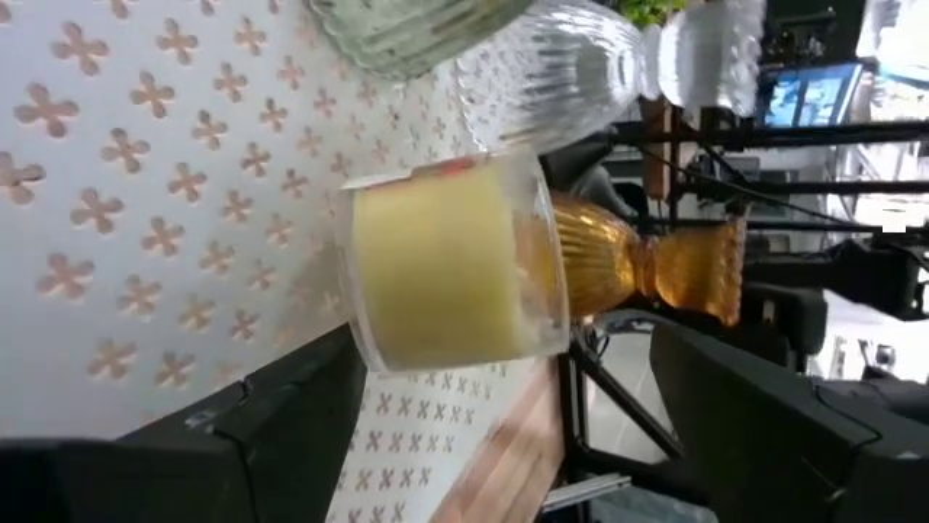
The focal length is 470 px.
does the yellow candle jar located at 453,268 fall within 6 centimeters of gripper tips Yes.
